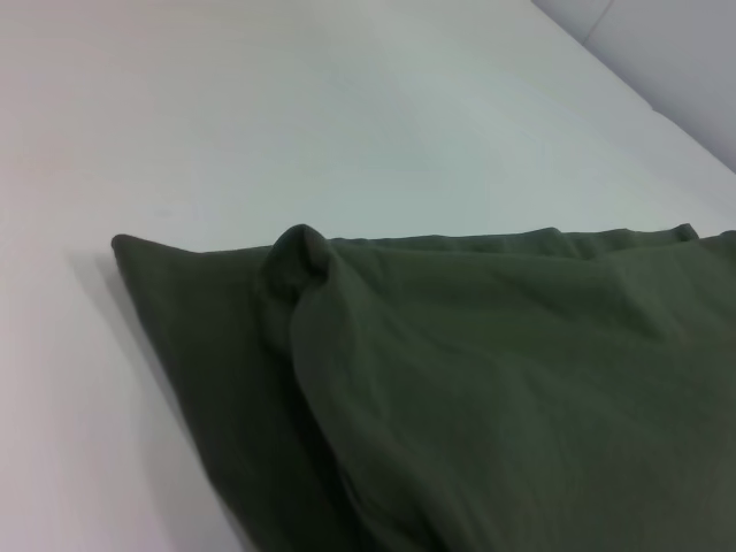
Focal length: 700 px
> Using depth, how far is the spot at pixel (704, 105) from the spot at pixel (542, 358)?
Approximately 792 millimeters
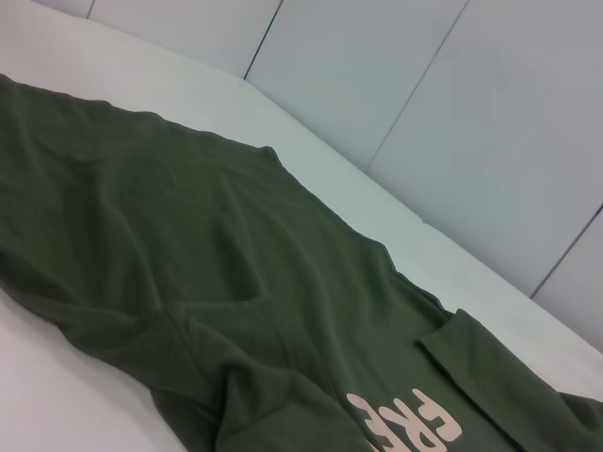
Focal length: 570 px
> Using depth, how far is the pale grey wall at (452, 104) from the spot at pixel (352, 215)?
Approximately 364 millimeters
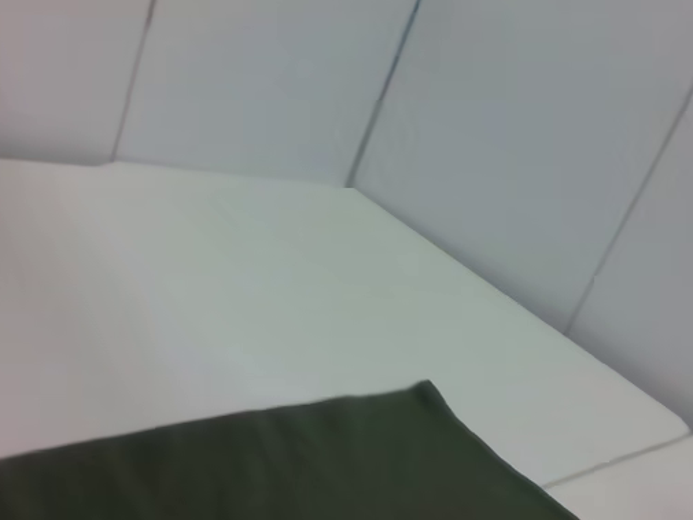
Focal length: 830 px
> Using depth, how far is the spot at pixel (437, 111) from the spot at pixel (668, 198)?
Approximately 334 millimeters
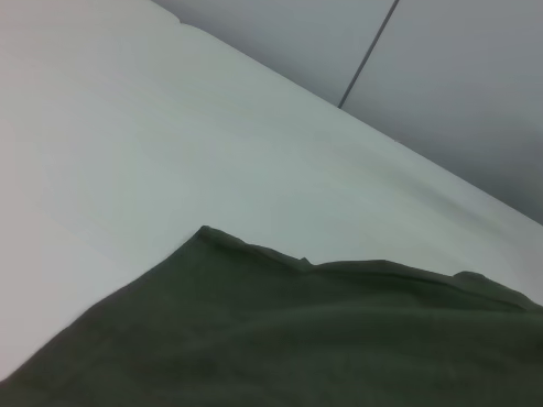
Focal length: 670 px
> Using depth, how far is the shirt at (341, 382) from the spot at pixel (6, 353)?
Approximately 151 millimeters
